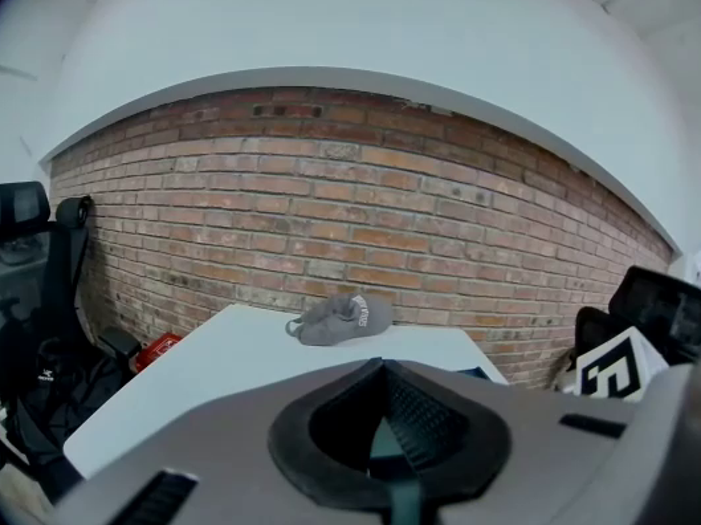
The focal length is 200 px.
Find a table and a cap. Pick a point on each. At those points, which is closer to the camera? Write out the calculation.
Table: pixel (207, 367), depth ≈ 30.5 cm
Cap: pixel (339, 318), depth ≈ 46.8 cm
Compare the depths: 30.5 < 46.8
Closer: table
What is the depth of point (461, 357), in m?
0.50
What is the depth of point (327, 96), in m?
0.48
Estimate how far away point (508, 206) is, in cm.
59.0
